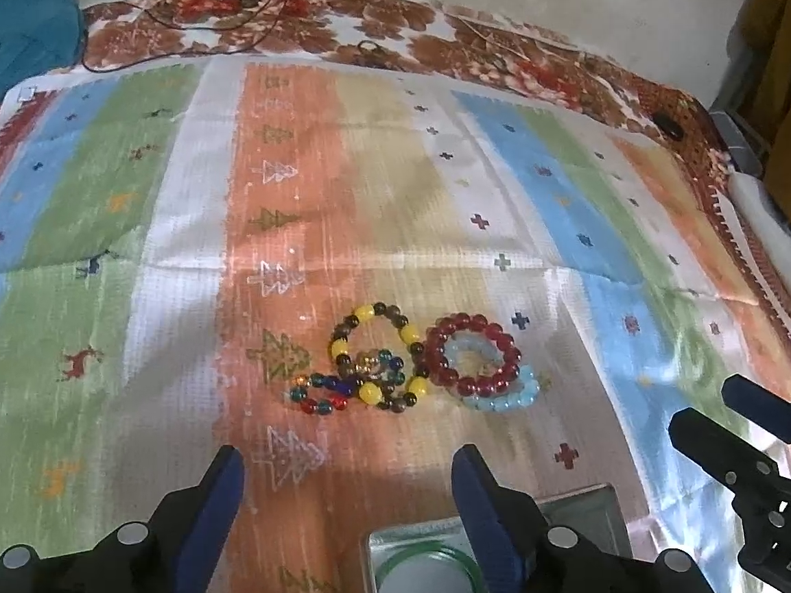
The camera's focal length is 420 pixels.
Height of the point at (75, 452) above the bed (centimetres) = 0
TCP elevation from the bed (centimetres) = 10
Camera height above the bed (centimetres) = 23
